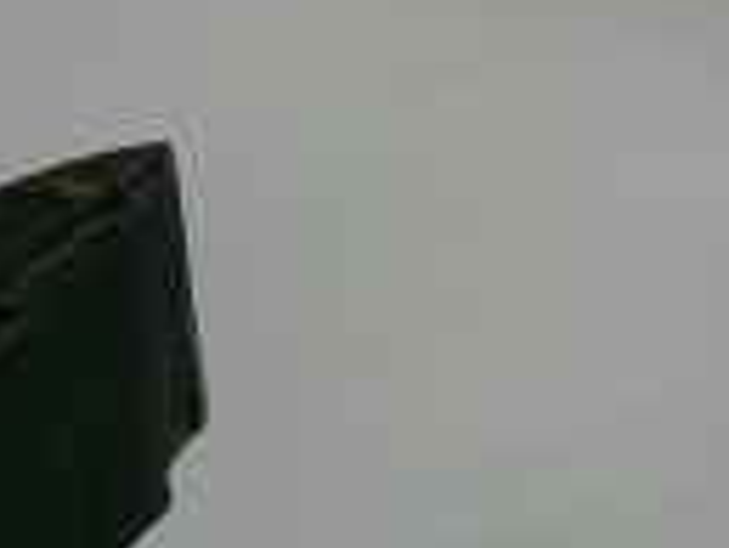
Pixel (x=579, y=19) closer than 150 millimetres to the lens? No.
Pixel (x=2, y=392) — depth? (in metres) 0.075 metres.
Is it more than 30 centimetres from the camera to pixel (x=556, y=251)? No.
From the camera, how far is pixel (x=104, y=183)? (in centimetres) 8.8 centimetres.
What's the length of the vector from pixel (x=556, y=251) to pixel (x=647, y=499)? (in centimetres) 6.1 centimetres.
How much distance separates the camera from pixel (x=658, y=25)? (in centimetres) 28.4 centimetres.
